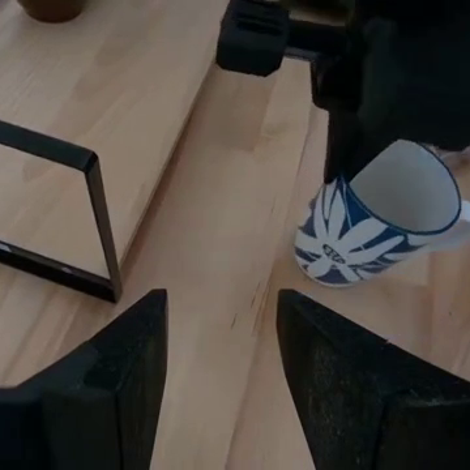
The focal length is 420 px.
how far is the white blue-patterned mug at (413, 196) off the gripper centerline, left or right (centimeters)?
Lining my fingers up with the white blue-patterned mug at (413, 196) takes a sideways move of 15.1 cm to the right.
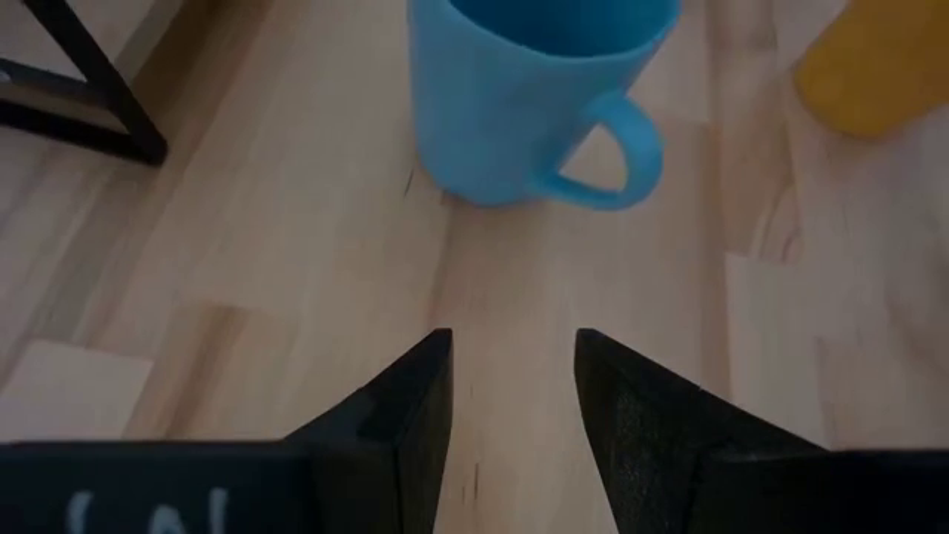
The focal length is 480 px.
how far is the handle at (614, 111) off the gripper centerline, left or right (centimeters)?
Lining my fingers up with the handle at (614, 111) takes a sideways move of 3.2 cm to the right.
